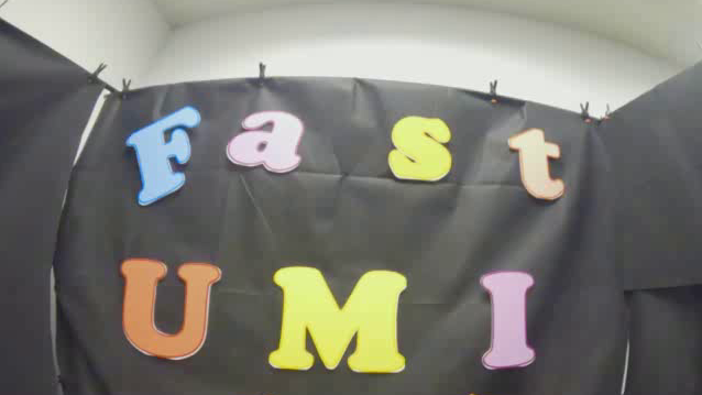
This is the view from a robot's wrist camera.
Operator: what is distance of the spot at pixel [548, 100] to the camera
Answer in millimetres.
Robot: Its depth is about 1174 millimetres.
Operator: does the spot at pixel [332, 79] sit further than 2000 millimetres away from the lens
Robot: no
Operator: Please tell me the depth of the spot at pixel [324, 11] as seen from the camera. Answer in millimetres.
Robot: Roughly 2020 millimetres.
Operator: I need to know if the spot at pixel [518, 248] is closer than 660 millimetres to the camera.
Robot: no
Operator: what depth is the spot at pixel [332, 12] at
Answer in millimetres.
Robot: Its depth is about 2004 millimetres.
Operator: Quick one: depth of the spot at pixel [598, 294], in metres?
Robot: Close to 0.817 metres.
